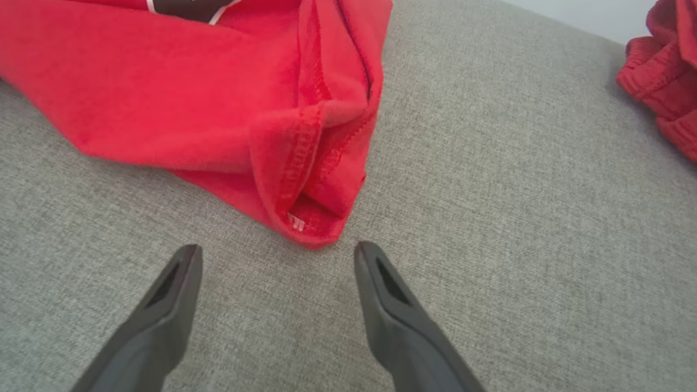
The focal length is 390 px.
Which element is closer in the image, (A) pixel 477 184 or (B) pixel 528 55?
(A) pixel 477 184

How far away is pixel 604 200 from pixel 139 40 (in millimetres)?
207

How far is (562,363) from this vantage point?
13.3 cm

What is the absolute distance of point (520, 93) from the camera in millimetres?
213

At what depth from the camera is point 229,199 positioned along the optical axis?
134 millimetres

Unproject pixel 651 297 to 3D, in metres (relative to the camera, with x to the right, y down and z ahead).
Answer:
(0.112, 0.038, 0.155)

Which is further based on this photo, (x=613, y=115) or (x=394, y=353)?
(x=613, y=115)

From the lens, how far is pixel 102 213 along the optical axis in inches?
4.85

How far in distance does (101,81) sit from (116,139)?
2.6cm

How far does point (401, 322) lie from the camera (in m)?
0.081

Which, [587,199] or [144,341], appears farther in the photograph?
[587,199]

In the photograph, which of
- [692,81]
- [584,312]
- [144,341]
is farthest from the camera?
[692,81]

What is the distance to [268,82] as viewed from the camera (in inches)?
6.27

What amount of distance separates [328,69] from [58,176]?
0.107 m

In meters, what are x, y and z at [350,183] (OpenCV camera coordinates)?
(0.001, -0.004, 0.131)

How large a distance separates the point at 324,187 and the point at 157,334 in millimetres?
70

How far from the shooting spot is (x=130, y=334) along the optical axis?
6.8 cm

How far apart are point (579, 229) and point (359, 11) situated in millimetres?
127

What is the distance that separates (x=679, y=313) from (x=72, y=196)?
0.227 metres

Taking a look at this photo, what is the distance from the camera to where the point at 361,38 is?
0.163 meters

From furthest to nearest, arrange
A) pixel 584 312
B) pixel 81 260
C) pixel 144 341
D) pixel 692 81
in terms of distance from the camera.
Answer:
pixel 692 81
pixel 584 312
pixel 81 260
pixel 144 341

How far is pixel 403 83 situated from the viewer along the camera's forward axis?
19.4cm

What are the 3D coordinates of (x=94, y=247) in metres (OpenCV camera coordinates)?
(-0.085, 0.017, 0.117)
